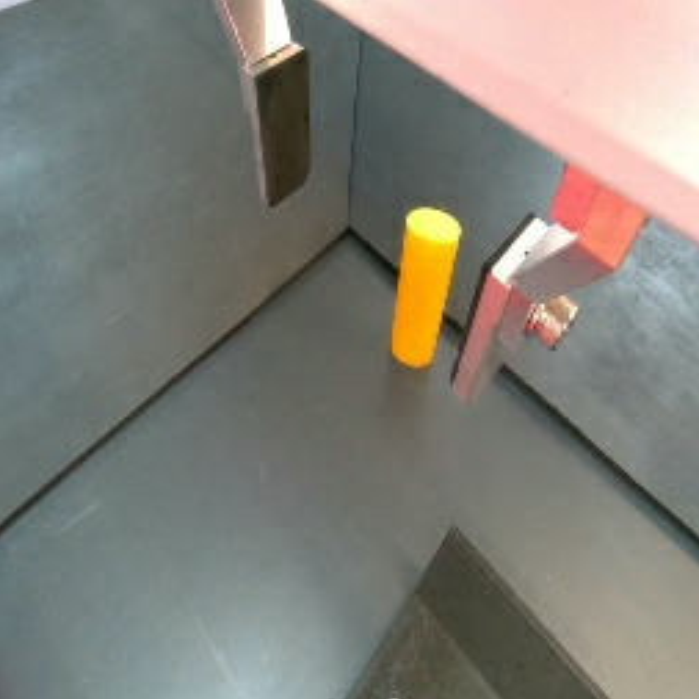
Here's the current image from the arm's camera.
[request] From where this photo was taken, how far away is the spot at (285, 385)? I need it in centimeters.
[reply] The z-distance from the camera to the spot at (285, 385) is 33.7 centimetres.
[request] At what distance from the camera does the spot at (570, 567) appear? I need it in centimeters.
[reply] As far as I can tell, the spot at (570, 567) is 27.8 centimetres from the camera.
[request] Tell me how far into the scene the spot at (192, 426) sits, measured from the camera. I need it in centimeters.
[reply] Seen from the camera, the spot at (192, 426) lies at a depth of 31.8 centimetres.
[request] Which of the spot at (534, 379) and the spot at (67, 153) is the camera farther from?
[reply] Between the spot at (534, 379) and the spot at (67, 153), the greater distance from the camera belongs to the spot at (534, 379).
[request] Checking: how far is the spot at (142, 379) from my camera right now? I need it in centimeters.
[reply] The spot at (142, 379) lies at roughly 31.7 centimetres from the camera.
